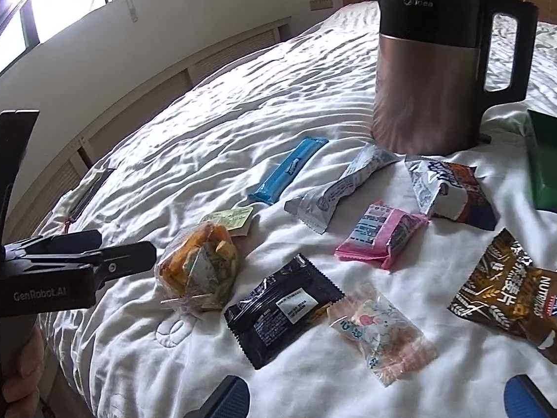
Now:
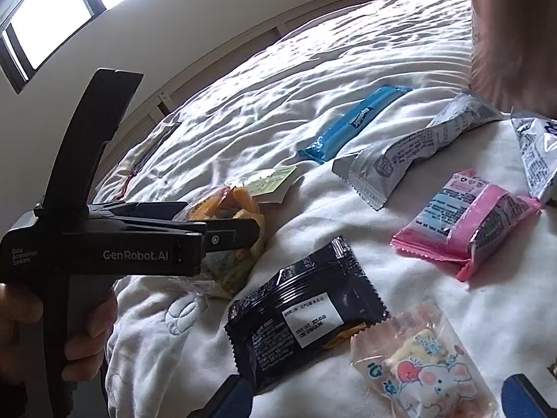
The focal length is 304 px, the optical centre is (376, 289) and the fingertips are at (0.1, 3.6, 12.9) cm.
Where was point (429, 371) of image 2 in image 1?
[378, 318]
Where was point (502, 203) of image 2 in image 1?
[403, 220]
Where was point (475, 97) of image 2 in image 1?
[378, 145]
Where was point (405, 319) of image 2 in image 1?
[355, 296]
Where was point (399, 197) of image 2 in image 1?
[335, 224]
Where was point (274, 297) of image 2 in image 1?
[265, 297]
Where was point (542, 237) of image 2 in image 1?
[431, 237]
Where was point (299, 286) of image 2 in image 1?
[280, 287]
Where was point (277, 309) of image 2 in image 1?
[270, 303]
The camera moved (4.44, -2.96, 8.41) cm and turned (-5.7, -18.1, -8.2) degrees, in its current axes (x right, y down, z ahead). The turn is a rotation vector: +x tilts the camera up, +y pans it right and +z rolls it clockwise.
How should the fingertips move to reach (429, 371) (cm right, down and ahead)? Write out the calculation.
In image 1: (378, 318)
Lens distortion: small
Corrected for the turn = (378, 318) rotated by (5.7, 18.1, 8.2) degrees = (475, 295)
Parallax in y = 295 - 371 = -76 px
Pixels from centre = 295 - 289 = 6 px
Depth = (focal length * move down - pixels from centre * move ahead) / parallax = (304 * (-2.96) - 6 * 8.41) / (-76) = (-899.84 - 50.46) / (-76) = -950.3 / (-76) = 12.5 cm
Right of the camera = (x - centre x) * depth / focal length = (429 - 376) * 12.5 / 304 = 2.2 cm
Down from the camera = (y - centre y) * depth / focal length = (371 - 289) * 12.5 / 304 = 3.4 cm
From the fingertips = (right, down, depth) - fingertips = (2.2, 3.4, 12.5) - (0.1, 3.6, 12.9) = (2.1, -0.2, -0.4) cm
Is that point where the fingertips would close? maybe
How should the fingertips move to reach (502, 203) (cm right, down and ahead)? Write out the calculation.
In image 1: (403, 220)
Lens distortion: too large to triangulate
Depth by eye ~ 14.4 cm
Right of the camera ~ 6.5 cm
Down from the camera ~ -4.5 cm
From the fingertips = (right, down, depth) - fingertips = (6.5, -4.5, 14.4) - (0.1, 3.6, 12.9) = (6.4, -8.1, 1.5) cm
Is that point where the fingertips would close? no
